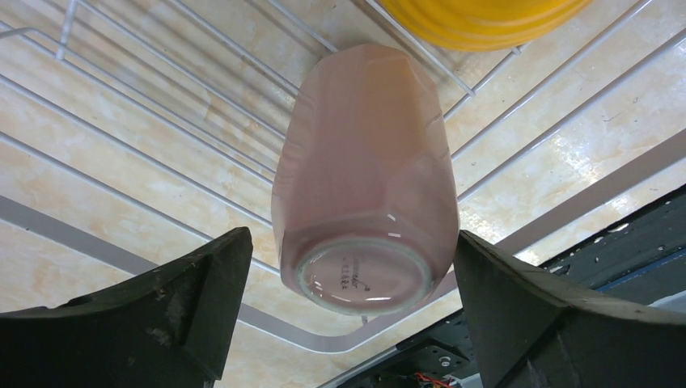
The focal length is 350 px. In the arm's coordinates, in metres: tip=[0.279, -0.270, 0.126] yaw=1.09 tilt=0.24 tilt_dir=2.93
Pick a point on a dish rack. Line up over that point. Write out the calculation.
Dish rack: pixel (665, 153)
Where the gripper would land: (348, 239)
Offset right in the picture ≈ 0.105 m
Offset up in the picture ≈ 0.047 m
Picture right, in the arm's axes = (cos(yaw), sin(yaw)) = (cos(1.09), sin(1.09)) = (0.462, 0.887)
Picture up, in the arm's axes = (-sin(yaw), cos(yaw)) = (-0.887, 0.462)
Move = offset right × picture right + offset up × picture up = 0.105 × (0.462, 0.887) + 0.047 × (-0.887, 0.462) = (0.007, 0.115) m
Goal = tip + move = (0.279, -0.270) + (0.007, 0.115) = (0.286, -0.155) m
Length of the move = √(0.007² + 0.115²) = 0.115 m
Lined up already (within 0.02 m)? 0.115 ≥ 0.02, so no
